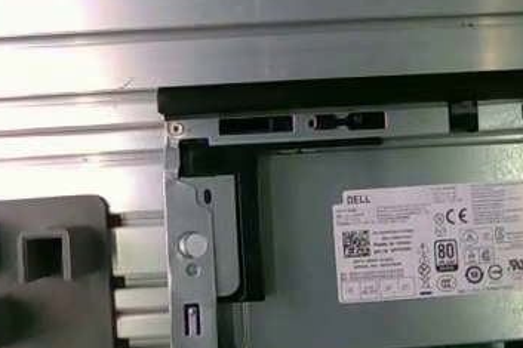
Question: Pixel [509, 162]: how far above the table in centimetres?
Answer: 15.4 centimetres

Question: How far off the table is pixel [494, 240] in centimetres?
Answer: 15.4 centimetres

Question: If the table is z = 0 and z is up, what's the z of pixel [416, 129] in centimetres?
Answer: 16.4 centimetres

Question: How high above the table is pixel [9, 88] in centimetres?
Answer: 0.0 centimetres

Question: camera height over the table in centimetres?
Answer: 37.7 centimetres

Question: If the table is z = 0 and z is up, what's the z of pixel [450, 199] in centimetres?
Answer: 15.4 centimetres

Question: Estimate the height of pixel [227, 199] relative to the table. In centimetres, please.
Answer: 16.6 centimetres

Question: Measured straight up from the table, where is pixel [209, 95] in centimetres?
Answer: 16.7 centimetres

